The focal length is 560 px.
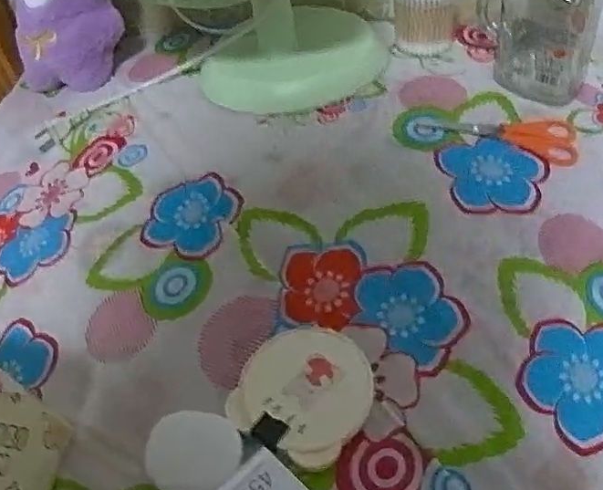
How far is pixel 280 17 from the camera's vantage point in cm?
47.4

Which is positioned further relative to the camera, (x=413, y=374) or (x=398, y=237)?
(x=398, y=237)

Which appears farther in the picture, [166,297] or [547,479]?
[166,297]

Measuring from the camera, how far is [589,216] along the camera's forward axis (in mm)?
360

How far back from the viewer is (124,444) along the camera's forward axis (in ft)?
0.991

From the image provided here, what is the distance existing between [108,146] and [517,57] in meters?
0.359

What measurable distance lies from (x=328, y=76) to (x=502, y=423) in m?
0.325

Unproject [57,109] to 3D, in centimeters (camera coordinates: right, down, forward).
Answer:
(-26.2, -15.5, 55.5)

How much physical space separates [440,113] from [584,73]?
130 mm

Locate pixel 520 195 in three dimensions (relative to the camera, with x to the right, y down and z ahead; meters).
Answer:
(0.153, -0.039, 0.378)

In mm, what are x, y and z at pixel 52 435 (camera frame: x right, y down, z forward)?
(-147, 102, 289)

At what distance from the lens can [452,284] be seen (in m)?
0.339

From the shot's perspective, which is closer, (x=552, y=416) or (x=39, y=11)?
(x=552, y=416)

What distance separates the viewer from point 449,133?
1.419 feet

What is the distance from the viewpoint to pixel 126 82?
0.559 metres

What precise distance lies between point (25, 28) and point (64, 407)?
0.411 metres

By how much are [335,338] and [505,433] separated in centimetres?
10.9

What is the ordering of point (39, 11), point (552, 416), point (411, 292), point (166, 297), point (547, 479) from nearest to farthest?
point (547, 479) → point (552, 416) → point (411, 292) → point (166, 297) → point (39, 11)

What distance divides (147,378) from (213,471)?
3.31 inches

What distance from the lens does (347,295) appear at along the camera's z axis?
343 millimetres

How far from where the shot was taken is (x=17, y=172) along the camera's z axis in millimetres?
495

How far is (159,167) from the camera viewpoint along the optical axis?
1.492 ft

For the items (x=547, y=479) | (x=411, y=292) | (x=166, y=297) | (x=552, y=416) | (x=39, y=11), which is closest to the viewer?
(x=547, y=479)
